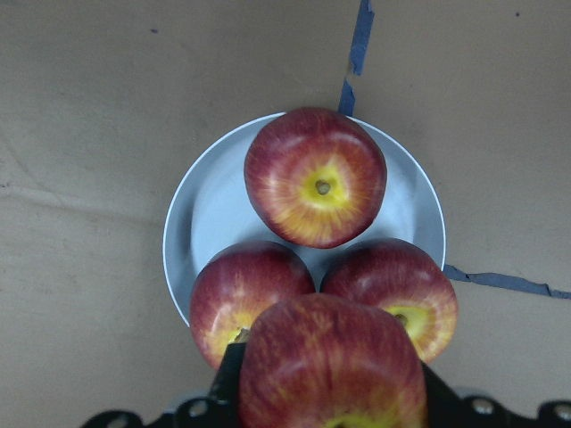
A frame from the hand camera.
What is the distance between the surface at (389, 372) and the surface at (420, 79), measured point to point? [mm] Tell me briefly.
My estimate is 207 mm.
What is the distance between the surface at (285, 266) and the surface at (533, 251), measured point to point? [mm] Tell me briefly.
My estimate is 184 mm.
What is the distance between the surface at (49, 346) and the surface at (346, 313), measured point to point? [mm] Tell me briefly.
My estimate is 264 mm.
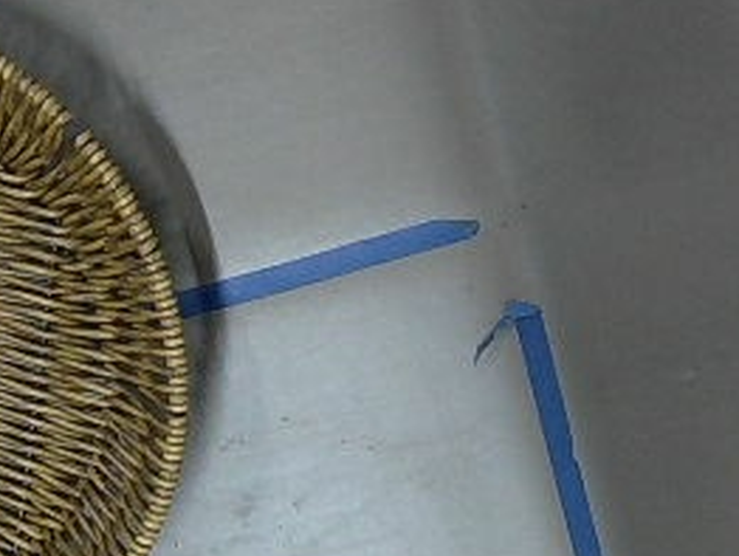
What is the distance between the surface at (71, 71) and the surface at (652, 213), measured point to point? [mm] Tell me briefly.
My estimate is 206 mm.
What is the distance between the surface at (224, 351) and the surface at (416, 393), measured point to point? [mm] Tell me briefly.
My estimate is 71 mm.
What is the distance between the surface at (376, 156) and the surface at (119, 506), measured point to point? [mm] Tell me briefly.
My estimate is 153 mm.
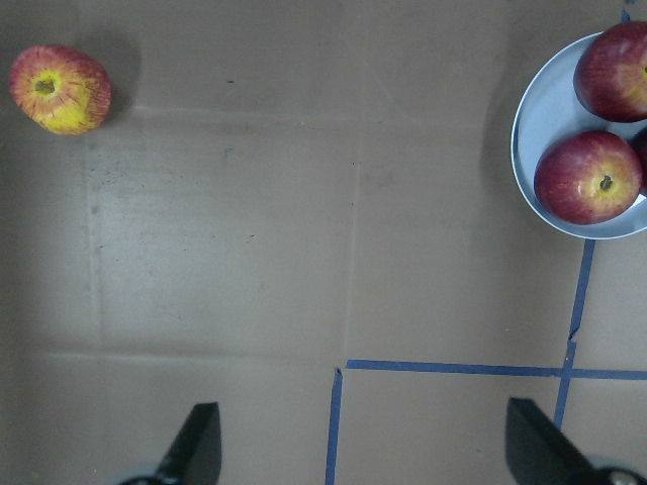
What is the distance between the surface at (54, 274) and the surface at (216, 302), measured point to point? [mm] Tell me briefly.
My estimate is 158 mm.
What is the distance between the surface at (614, 270) and the surface at (614, 393), measured point to point? [mm] Tell me briefly.
My estimate is 136 mm.
What is the distance between the surface at (432, 80) and the surface at (110, 96), measured point to point? [mm] Tell me briefly.
My estimate is 289 mm.
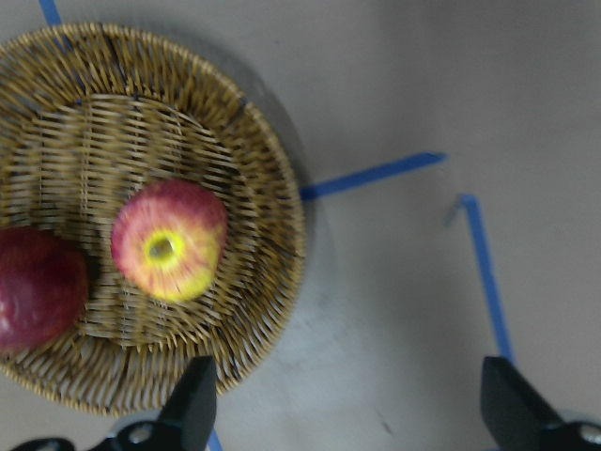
What is the distance between the surface at (253, 422) and the surface at (397, 23), measured point to point? [mm] Tell me briefly.
My estimate is 299 mm.
What is the distance between the surface at (521, 184) and the surface at (482, 408), measured point to point? [mm] Tell me briefly.
My estimate is 191 mm.
What is the distance between the surface at (174, 97) and the surface at (360, 94), measured point to point? [mm] Tell me briefly.
My estimate is 119 mm.
